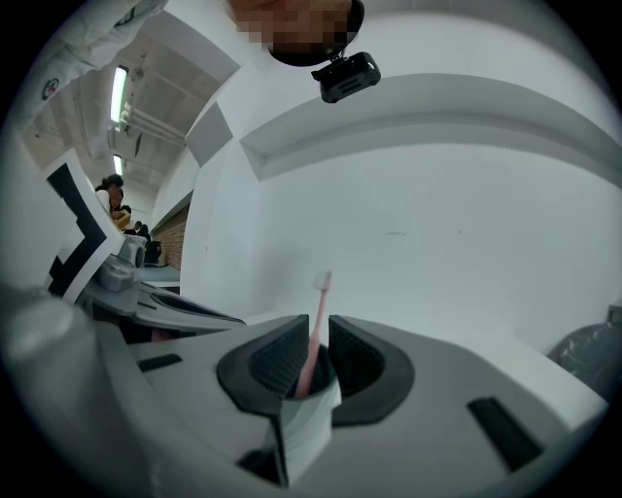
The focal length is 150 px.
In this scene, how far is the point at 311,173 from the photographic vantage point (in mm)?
506

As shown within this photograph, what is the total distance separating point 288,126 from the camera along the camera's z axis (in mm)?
478

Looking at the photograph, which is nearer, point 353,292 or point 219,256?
point 353,292

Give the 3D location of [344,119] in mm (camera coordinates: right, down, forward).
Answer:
(107, -466, 437)

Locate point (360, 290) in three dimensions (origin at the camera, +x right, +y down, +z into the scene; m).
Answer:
(0.130, 0.130, 0.408)

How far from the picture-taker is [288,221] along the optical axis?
1.774 ft

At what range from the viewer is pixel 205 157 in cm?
60.4

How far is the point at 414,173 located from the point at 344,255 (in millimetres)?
318

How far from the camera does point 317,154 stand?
19.67 inches

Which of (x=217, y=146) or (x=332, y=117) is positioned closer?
(x=332, y=117)

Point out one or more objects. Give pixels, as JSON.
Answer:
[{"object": "toothbrush", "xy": [316, 327]}]

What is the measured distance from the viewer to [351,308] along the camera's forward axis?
0.41 m

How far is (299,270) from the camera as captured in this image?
505 mm

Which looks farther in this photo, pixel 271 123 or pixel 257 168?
pixel 257 168

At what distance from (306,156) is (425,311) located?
65.3 cm

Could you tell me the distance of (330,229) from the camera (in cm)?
46.1

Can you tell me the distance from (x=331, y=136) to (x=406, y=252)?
0.48m

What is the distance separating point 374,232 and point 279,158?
52.3 cm
